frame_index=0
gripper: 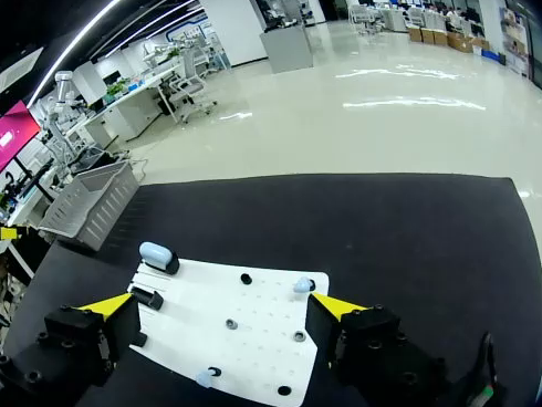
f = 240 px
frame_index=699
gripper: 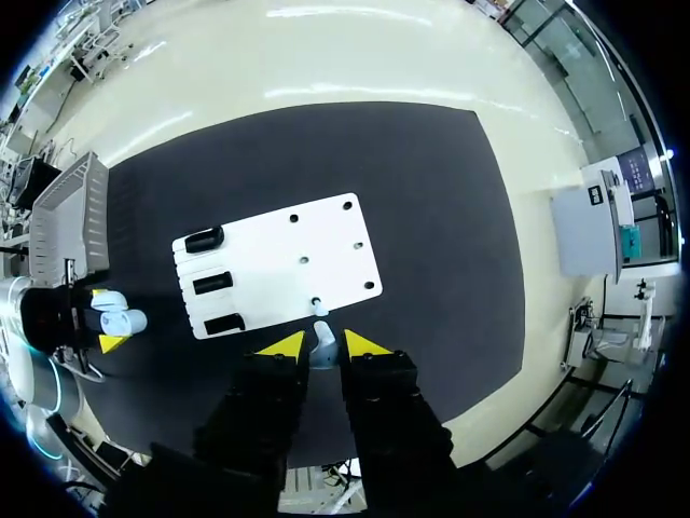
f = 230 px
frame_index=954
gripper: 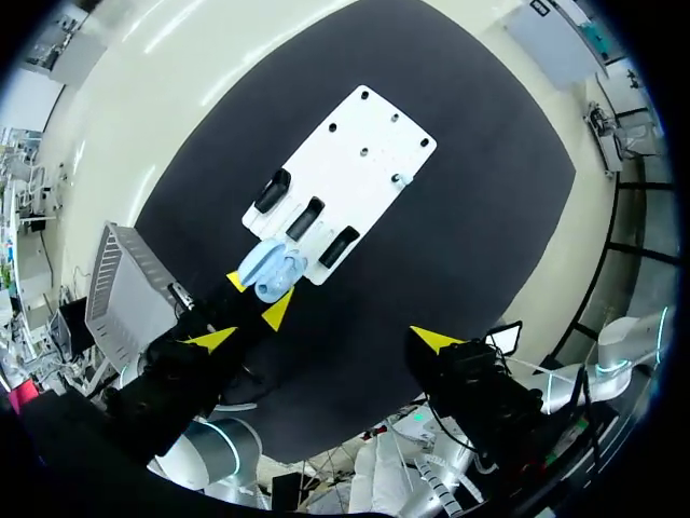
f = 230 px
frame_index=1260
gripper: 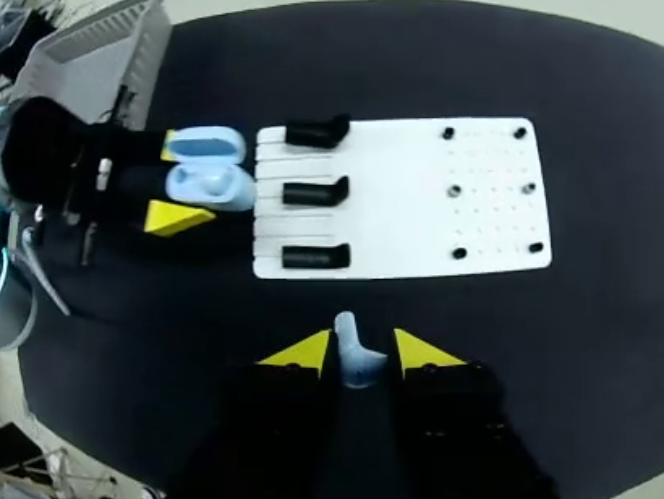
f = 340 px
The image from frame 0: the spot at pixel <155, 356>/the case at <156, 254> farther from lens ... case at <156, 254>
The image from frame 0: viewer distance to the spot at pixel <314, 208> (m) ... 0.3
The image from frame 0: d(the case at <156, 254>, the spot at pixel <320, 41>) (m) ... 5.9
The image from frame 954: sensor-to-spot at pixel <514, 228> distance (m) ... 0.3
